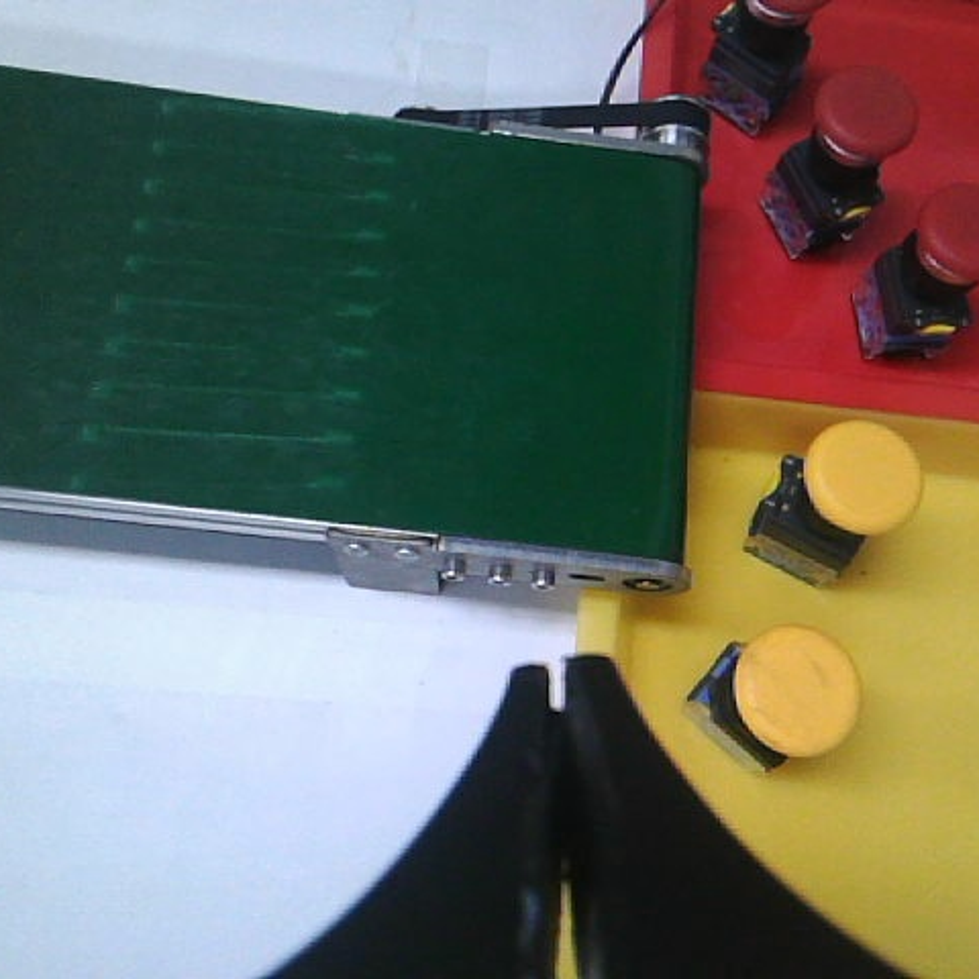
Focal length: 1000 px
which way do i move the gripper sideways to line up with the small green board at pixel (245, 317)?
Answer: Left.
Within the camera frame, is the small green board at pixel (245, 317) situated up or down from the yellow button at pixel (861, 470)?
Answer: Up.
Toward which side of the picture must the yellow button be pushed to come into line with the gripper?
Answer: Left.
